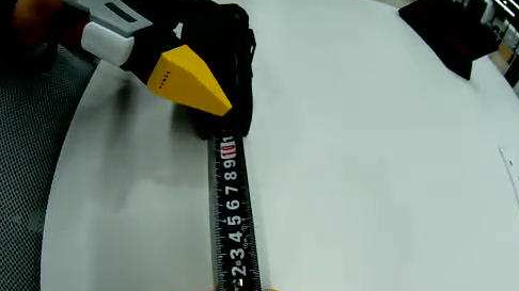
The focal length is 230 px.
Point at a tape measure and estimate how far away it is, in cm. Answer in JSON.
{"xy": [235, 254], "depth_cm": 11.4}
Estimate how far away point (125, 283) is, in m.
0.128
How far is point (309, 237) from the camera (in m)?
0.138
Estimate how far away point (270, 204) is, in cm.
15.2
